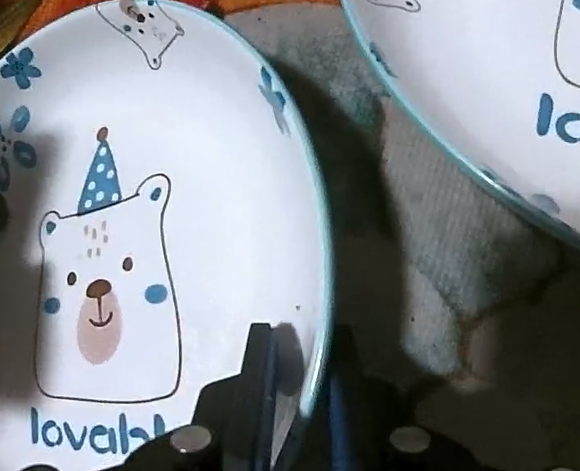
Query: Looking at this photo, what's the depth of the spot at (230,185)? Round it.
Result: 0.15 meters.
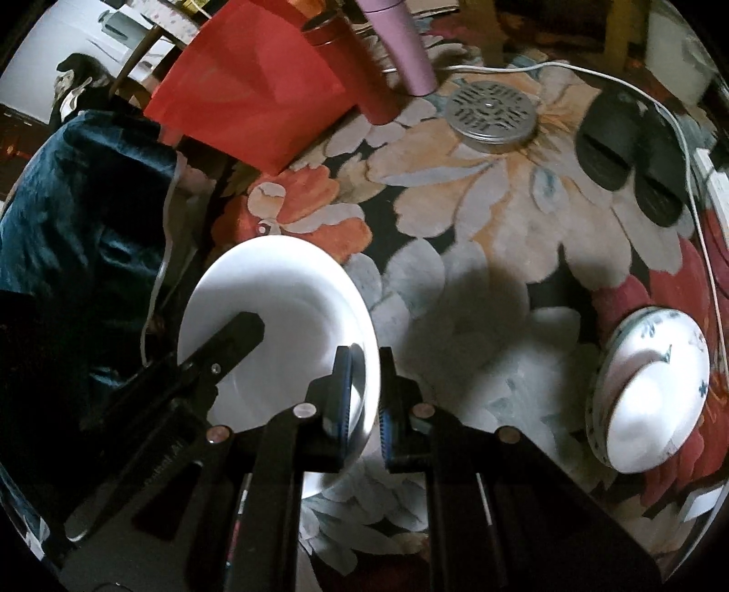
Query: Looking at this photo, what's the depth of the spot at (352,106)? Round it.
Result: 0.44 meters.
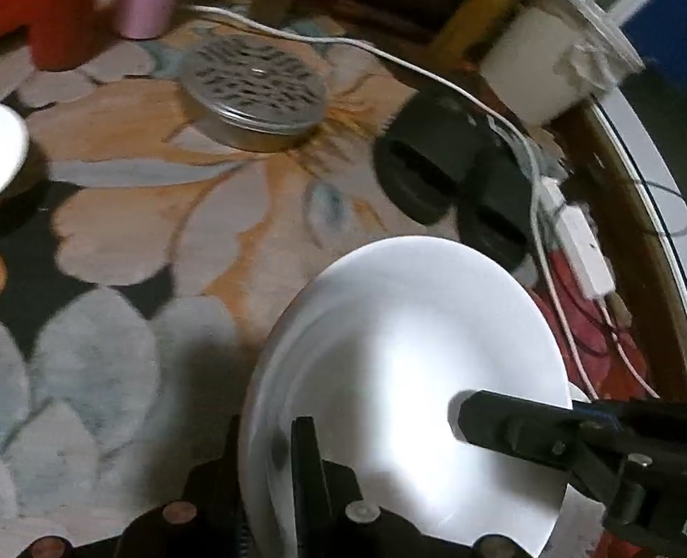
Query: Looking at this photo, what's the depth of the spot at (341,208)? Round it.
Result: 0.38 meters.
